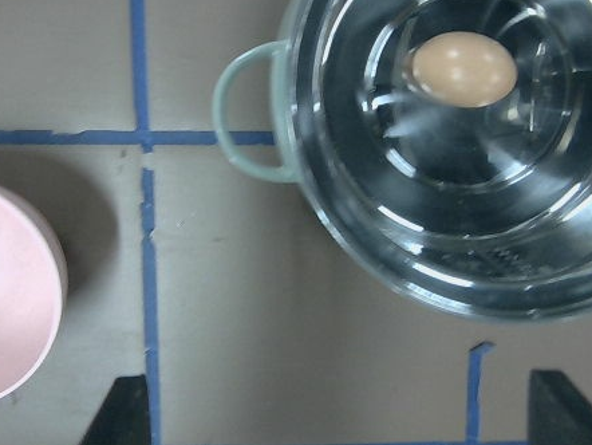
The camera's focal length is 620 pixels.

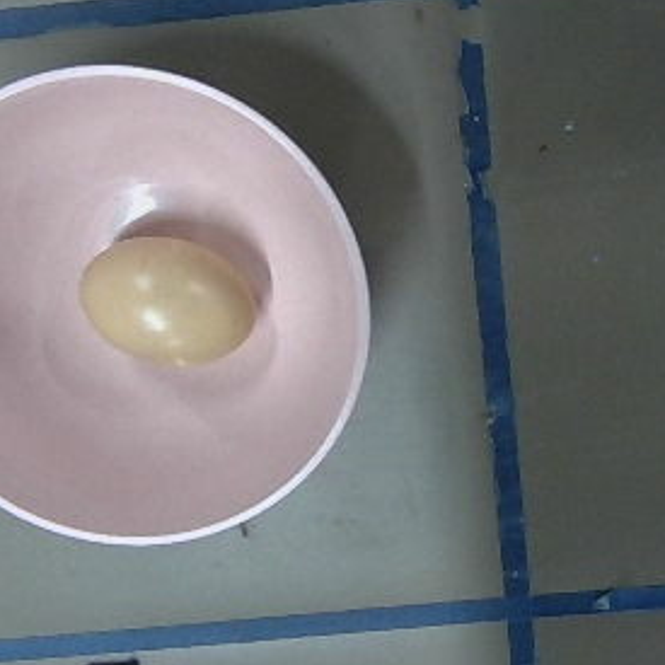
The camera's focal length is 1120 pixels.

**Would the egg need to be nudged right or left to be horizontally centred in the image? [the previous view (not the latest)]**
Left.

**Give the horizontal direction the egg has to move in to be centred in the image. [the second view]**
Right.

